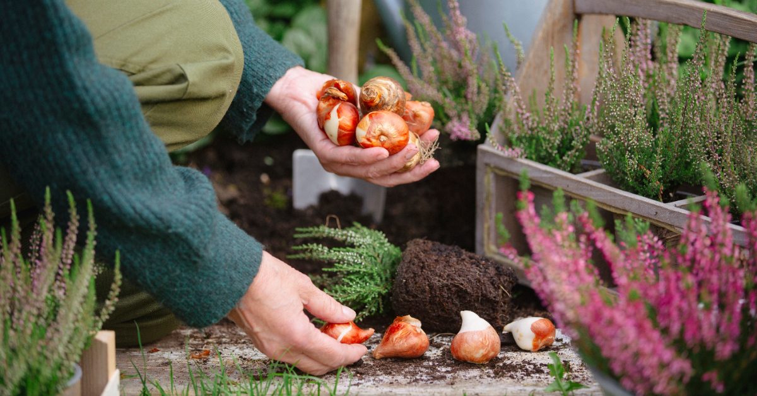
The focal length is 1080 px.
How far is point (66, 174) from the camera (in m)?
0.830
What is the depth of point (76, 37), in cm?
81.1
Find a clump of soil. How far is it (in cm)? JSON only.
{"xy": [450, 286], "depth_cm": 103.5}
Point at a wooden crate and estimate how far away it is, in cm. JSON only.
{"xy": [573, 188], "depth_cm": 106.1}
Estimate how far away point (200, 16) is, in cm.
98.9
